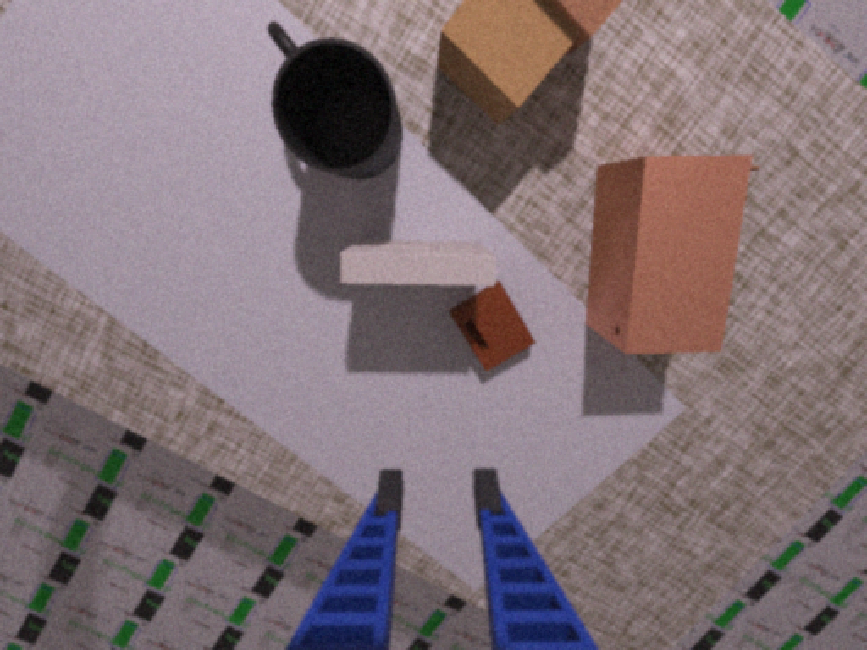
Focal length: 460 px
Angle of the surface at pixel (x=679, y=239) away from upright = 90°
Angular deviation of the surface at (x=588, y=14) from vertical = 78°
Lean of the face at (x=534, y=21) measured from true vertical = 90°
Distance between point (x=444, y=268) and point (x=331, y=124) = 17.2 cm
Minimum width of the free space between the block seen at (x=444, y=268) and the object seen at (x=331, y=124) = 5.1 cm
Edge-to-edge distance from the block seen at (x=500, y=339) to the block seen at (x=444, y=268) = 2.2 cm
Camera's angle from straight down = 15°
